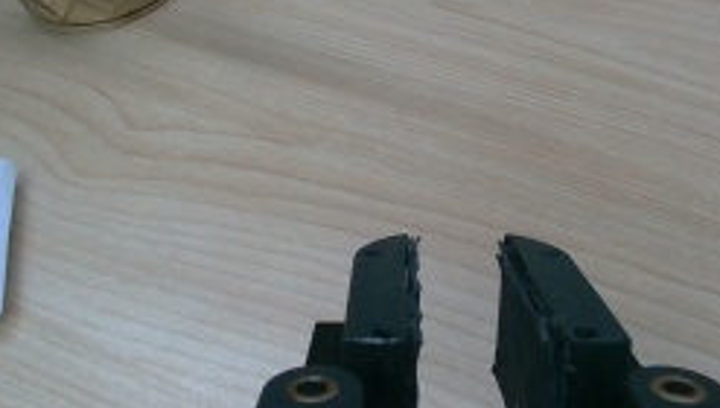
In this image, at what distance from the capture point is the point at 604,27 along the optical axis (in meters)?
0.241

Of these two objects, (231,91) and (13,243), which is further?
(231,91)

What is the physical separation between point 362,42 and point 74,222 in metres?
0.122

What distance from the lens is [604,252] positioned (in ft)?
0.584

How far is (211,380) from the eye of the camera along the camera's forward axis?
0.167 meters

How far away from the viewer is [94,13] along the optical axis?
0.267 meters

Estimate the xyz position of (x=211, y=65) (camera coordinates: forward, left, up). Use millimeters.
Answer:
(251, 56, 53)

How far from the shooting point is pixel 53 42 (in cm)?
27.1

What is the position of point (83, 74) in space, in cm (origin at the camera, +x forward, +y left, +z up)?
(25.5, 10.6, 5.0)

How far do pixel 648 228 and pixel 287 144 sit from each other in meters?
0.119

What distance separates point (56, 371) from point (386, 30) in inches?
6.54

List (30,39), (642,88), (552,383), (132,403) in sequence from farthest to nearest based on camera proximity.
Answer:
(30,39) → (642,88) → (132,403) → (552,383)

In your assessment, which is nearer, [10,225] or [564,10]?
[10,225]

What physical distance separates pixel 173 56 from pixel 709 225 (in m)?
0.202

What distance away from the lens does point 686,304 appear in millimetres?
165

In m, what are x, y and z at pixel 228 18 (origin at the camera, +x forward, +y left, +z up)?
(0.269, 0.053, 0.075)

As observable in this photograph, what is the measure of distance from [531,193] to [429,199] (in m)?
0.032

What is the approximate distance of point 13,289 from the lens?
193mm

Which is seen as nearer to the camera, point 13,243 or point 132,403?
point 132,403

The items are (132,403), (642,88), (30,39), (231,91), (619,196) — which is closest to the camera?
(132,403)

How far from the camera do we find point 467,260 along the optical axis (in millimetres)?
181

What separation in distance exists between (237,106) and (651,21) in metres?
0.160

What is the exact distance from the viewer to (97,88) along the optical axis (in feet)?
0.815
